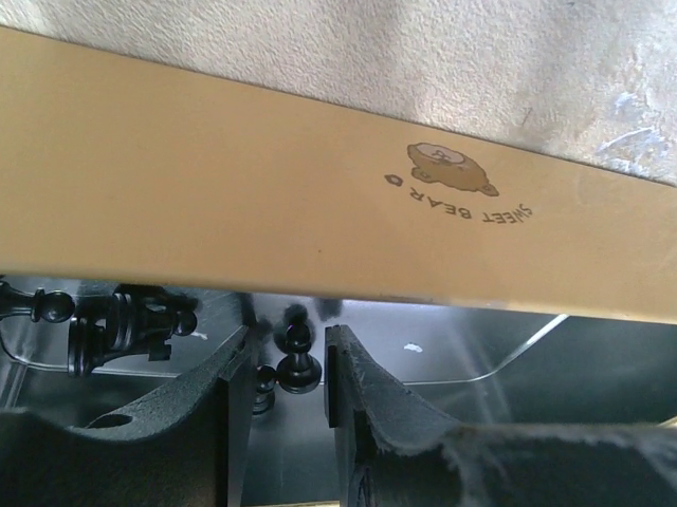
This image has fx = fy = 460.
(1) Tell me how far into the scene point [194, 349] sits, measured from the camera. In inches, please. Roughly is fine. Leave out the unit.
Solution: 6
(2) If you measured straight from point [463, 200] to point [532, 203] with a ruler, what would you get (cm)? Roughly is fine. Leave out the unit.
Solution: 2
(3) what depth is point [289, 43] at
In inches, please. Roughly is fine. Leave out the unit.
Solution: 3
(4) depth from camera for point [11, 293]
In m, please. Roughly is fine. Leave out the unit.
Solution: 0.11
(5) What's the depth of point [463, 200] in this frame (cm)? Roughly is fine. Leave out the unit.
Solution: 8
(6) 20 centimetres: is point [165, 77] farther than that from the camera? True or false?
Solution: False
